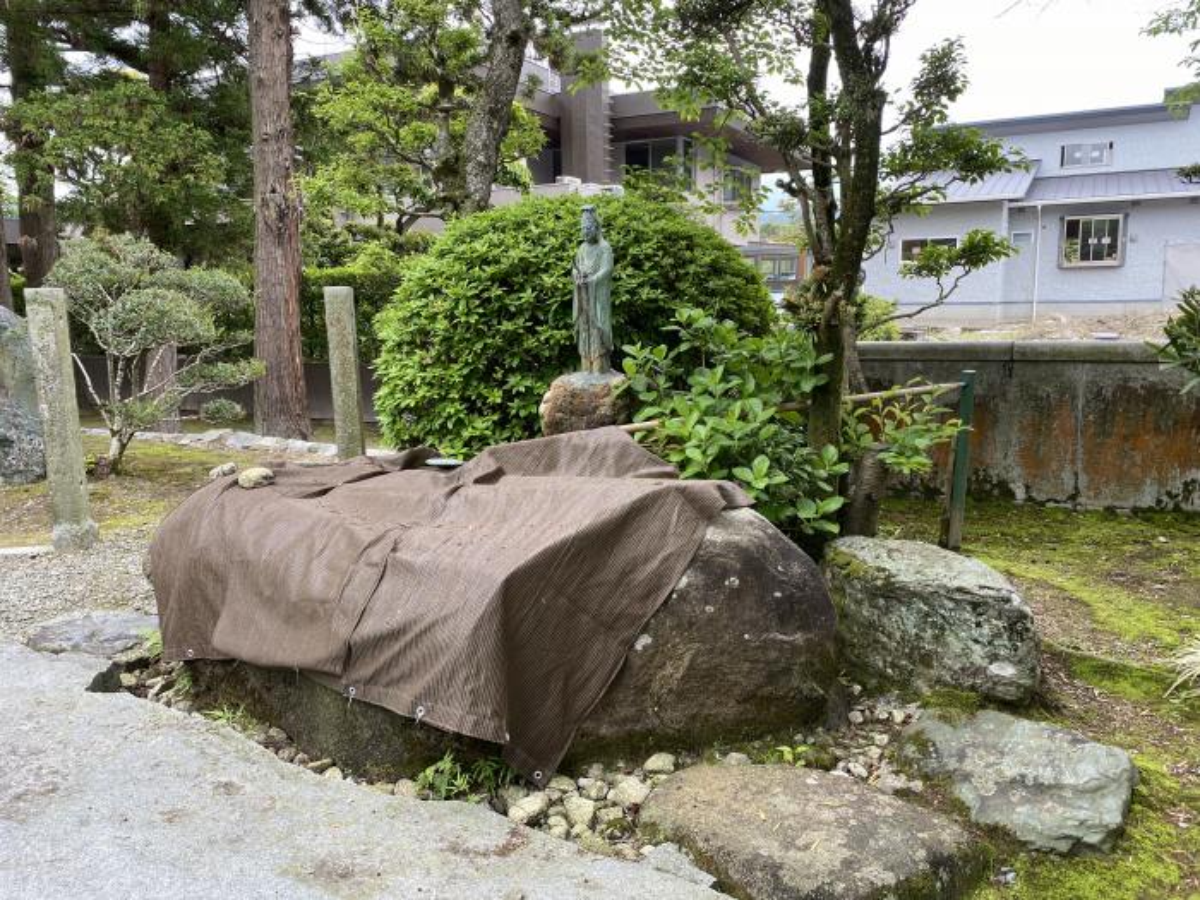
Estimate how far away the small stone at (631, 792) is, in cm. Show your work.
Opposite edges: (615, 784), (644, 800)
True span ≈ 11.6 cm
Span in pixels = sqrt((644 - 615)^2 + (800 - 784)^2) = 33 px
Focal length ≈ 890 px
Depth = focal length * true span / span in pixels = 890 * 11.6 / 33 = 312.8 cm
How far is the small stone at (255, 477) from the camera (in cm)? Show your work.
Opposite edges: (236, 481), (274, 474)
True span ≈ 18.7 cm
Span in pixels = sqrt((274 - 236)^2 + (481 - 474)^2) = 39 px
Depth = focal length * true span / span in pixels = 890 * 18.7 / 39 = 426.7 cm
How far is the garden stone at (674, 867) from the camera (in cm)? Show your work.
Opposite edges: (642, 853), (716, 880)
True span ≈ 23.5 cm
Span in pixels = sqrt((716 - 642)^2 + (880 - 853)^2) = 79 px
Depth = focal length * true span / span in pixels = 890 * 23.5 / 79 = 264.7 cm
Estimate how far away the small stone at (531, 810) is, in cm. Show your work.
Opposite edges: (507, 818), (549, 796)
True span ≈ 15.6 cm
Span in pixels = sqrt((549 - 507)^2 + (818 - 796)^2) = 47 px
Depth = focal length * true span / span in pixels = 890 * 15.6 / 47 = 295.4 cm
